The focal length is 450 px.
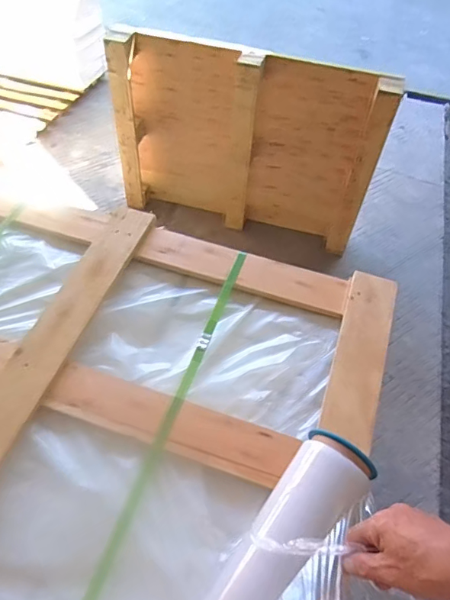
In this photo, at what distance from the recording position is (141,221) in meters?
0.893

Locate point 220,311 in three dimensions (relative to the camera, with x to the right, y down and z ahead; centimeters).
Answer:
(-0.9, 2.0, 80.4)

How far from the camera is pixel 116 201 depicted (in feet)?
7.574

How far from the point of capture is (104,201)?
2274mm

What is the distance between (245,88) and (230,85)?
4.86 inches

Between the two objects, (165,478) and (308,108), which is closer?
(165,478)

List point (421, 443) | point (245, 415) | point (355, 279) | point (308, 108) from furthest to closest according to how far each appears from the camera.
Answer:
point (308, 108) > point (421, 443) > point (355, 279) > point (245, 415)

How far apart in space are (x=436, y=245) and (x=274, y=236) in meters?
0.797

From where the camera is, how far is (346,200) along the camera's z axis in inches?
75.13

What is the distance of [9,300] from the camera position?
80.9cm

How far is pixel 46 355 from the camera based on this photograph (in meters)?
0.722

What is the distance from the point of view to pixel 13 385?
68.8cm

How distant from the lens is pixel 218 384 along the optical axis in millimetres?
718

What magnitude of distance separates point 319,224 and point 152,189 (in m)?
0.839

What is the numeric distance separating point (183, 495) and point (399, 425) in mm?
1137

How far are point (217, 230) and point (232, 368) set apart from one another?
4.615 ft

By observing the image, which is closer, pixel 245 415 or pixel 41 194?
pixel 245 415

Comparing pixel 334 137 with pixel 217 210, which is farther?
pixel 217 210

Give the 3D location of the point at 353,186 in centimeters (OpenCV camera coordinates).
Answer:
(52.7, -46.5, 185.0)

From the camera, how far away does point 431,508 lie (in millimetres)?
1383

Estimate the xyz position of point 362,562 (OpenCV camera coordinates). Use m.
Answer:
(0.129, 0.245, 0.422)

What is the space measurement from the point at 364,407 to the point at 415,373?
1103mm

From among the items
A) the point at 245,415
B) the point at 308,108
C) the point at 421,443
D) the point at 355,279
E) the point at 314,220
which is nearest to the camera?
the point at 245,415
